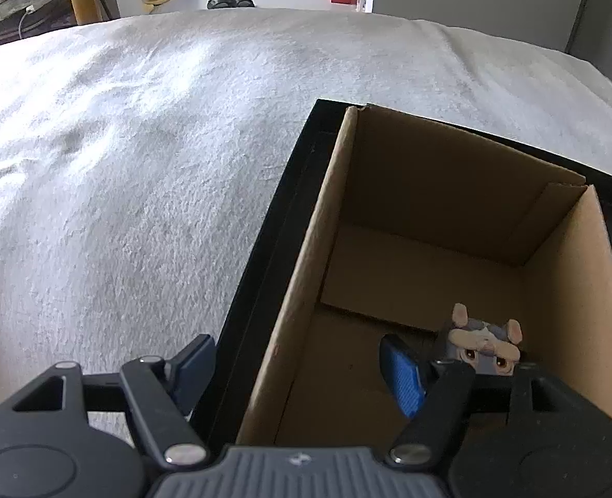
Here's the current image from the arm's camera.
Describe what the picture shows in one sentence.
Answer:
A robot gripper is held over an open cardboard box with a small grey toy animal figure inside, on a surface covered with pale fabric.
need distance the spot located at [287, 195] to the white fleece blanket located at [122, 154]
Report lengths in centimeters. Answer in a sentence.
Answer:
From the spot located at [287, 195] to the white fleece blanket located at [122, 154] it is 17.2 cm.
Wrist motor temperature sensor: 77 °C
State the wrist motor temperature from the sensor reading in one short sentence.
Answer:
The wrist motor temperature is 77 °C.
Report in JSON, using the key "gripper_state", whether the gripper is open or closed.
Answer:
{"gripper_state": "open"}
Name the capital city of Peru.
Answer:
Lima
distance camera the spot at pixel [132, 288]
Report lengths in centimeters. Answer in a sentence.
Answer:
The depth of the spot at pixel [132, 288] is 22.9 cm.
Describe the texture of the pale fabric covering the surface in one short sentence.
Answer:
The fabric looks soft and slightly fuzzy, with gentle wrinkles.
